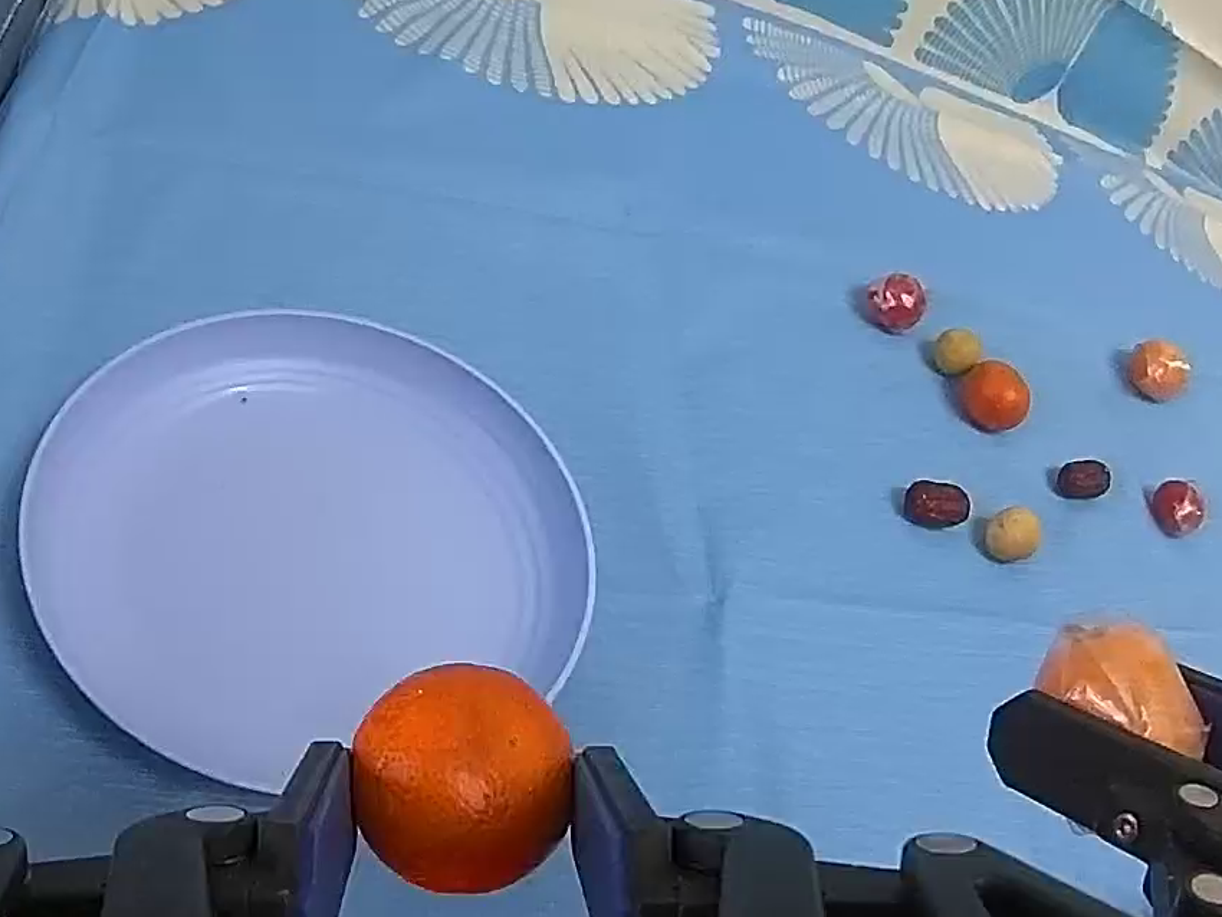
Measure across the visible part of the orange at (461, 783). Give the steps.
Real size ≈ 3.3 cm
Edge pixels: (461, 664), (461, 893)
Size in pixels = 893 - 664 = 229 px
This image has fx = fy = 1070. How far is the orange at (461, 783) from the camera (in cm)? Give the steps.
Distance from the camera = focal length * real size / size in pixels = 1070 * 3.3 / 229 = 15.4 cm
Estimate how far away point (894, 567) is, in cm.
44.6
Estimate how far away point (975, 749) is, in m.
0.400
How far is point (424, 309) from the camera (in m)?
0.470
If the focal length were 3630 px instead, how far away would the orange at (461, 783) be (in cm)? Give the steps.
Distance from the camera = focal length * real size / size in pixels = 3630 * 3.3 / 229 = 52.3 cm
